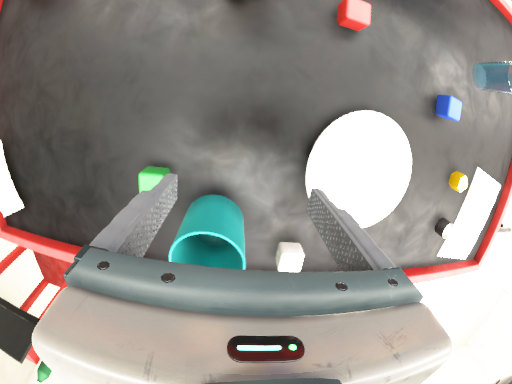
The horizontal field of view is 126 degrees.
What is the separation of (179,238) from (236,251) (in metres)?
0.10

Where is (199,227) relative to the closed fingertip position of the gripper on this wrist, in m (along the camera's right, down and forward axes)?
(-0.048, 0.036, 0.027)

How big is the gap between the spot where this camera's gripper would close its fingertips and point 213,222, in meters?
0.06

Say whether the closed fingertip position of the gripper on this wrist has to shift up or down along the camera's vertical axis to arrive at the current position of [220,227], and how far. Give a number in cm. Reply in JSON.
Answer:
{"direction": "down", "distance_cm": 3.6}

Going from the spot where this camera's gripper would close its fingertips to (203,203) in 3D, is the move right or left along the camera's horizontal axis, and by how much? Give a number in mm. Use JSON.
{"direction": "left", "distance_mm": 57}

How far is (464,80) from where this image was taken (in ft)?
0.88

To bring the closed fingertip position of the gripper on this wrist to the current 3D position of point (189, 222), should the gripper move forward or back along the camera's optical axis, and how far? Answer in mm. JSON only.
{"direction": "forward", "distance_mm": 45}

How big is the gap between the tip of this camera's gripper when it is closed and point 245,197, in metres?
0.12

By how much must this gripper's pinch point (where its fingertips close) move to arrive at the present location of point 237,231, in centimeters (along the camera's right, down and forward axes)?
(-1.0, 4.4, 5.5)

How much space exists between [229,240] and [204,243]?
12.6 centimetres

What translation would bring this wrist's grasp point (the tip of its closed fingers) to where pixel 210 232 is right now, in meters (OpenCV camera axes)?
(-0.035, 0.039, 0.020)

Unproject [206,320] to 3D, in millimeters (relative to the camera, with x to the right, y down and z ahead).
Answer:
(-13, 34, 54)

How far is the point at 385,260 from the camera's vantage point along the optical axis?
10.8cm

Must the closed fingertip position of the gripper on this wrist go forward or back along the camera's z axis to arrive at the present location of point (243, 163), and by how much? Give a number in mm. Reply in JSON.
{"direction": "forward", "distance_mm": 98}

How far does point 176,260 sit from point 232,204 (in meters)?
0.11

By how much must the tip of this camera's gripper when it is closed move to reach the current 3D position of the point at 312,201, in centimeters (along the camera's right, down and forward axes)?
(6.1, 0.7, -0.5)

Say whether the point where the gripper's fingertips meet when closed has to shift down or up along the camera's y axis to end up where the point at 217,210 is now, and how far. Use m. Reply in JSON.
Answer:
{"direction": "down", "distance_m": 0.021}

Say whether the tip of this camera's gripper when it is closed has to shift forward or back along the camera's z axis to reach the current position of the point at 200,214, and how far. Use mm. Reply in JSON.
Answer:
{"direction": "forward", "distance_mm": 56}

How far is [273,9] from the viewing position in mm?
233

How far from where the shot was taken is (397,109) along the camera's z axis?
288 millimetres
